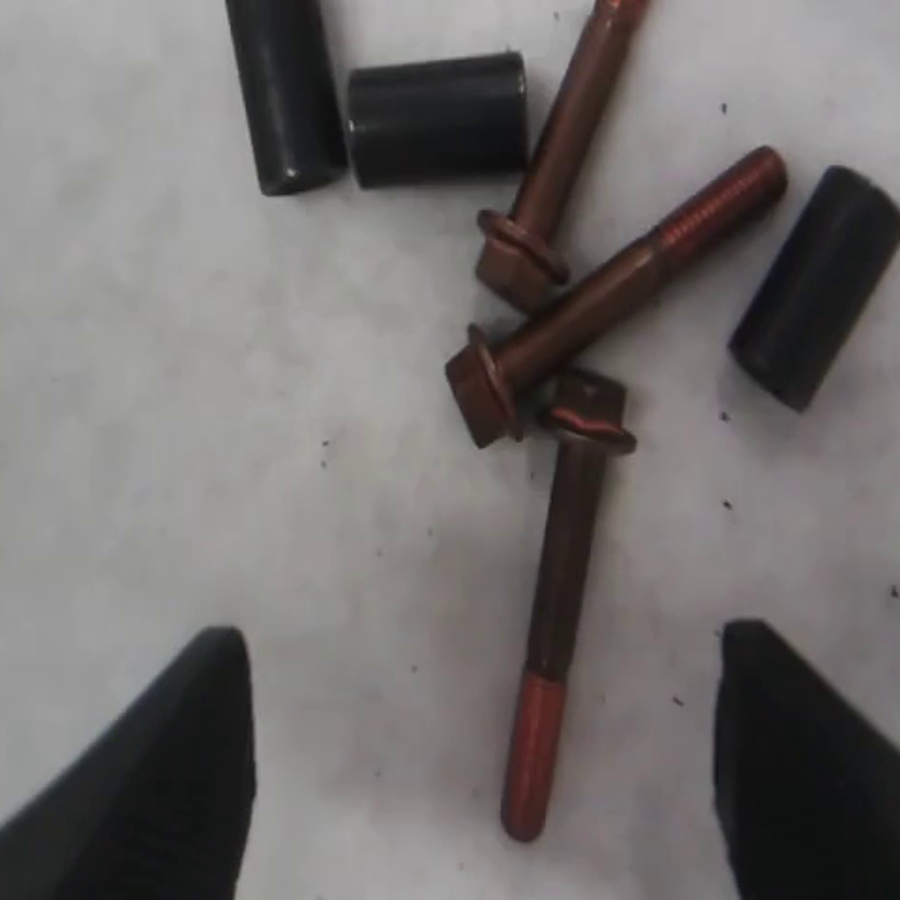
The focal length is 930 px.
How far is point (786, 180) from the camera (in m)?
0.156
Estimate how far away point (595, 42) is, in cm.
15.4
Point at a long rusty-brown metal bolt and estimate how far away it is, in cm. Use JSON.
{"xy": [488, 375], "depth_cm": 15.2}
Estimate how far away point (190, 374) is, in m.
0.161
